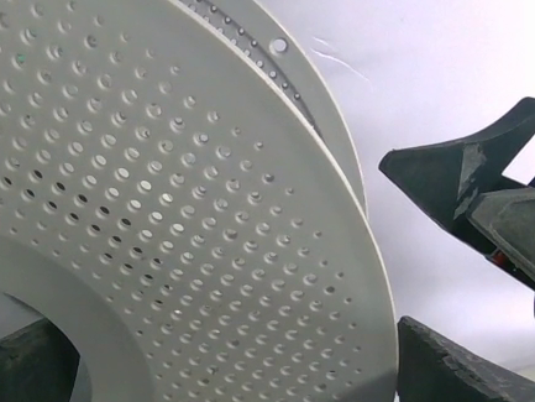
How far does the grey perforated spool disc at (14, 134) sit from the gripper fingertips?
0.08 meters
